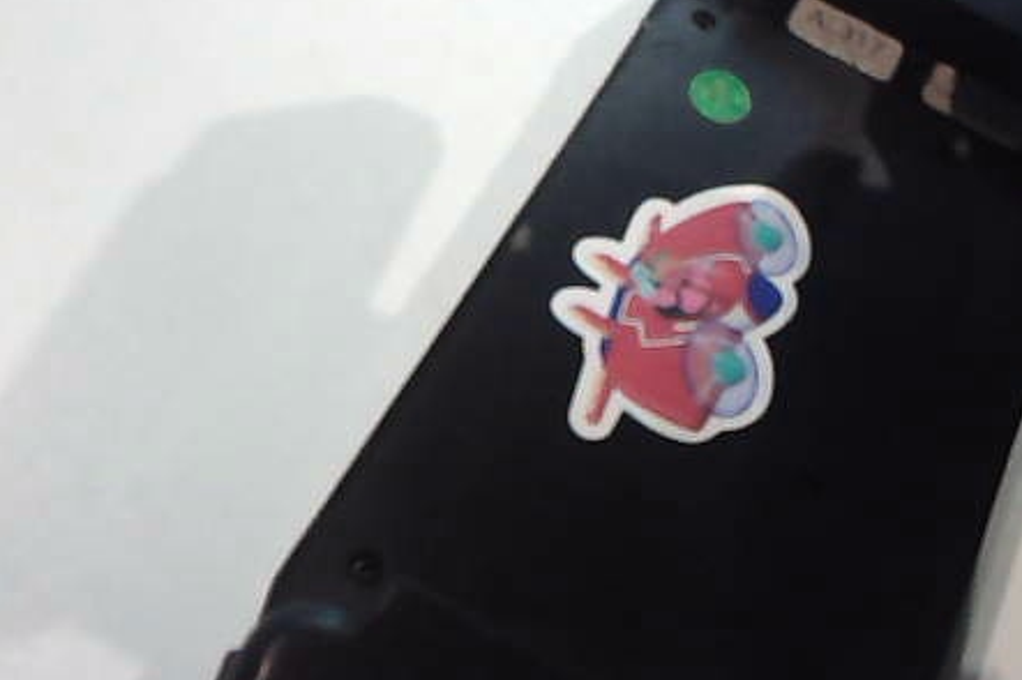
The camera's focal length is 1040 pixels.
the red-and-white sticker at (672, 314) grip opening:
4 centimeters.
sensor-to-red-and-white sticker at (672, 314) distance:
15 centimeters.
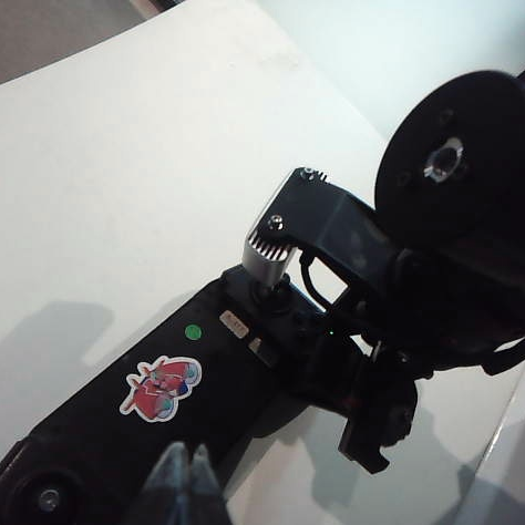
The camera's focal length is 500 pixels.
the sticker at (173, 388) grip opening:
4 centimeters.
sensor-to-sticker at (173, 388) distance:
28 centimeters.
